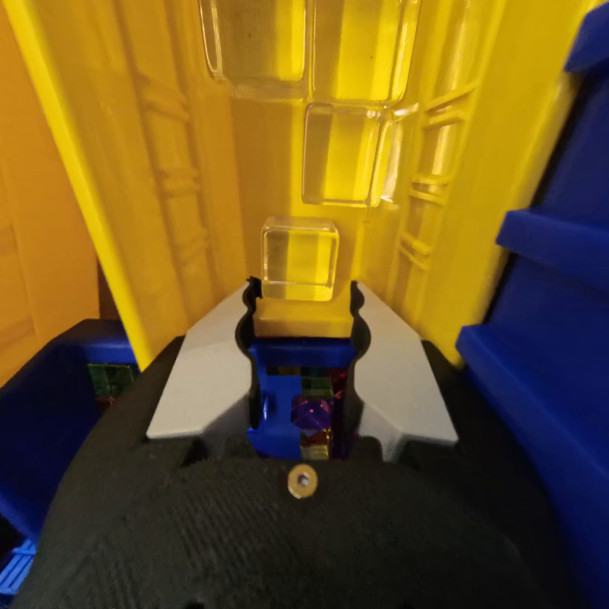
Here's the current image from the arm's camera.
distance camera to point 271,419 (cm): 24.1
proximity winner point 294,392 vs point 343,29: point 343,29
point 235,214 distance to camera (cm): 14.4
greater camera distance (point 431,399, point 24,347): point 24,347
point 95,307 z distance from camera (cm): 18.1
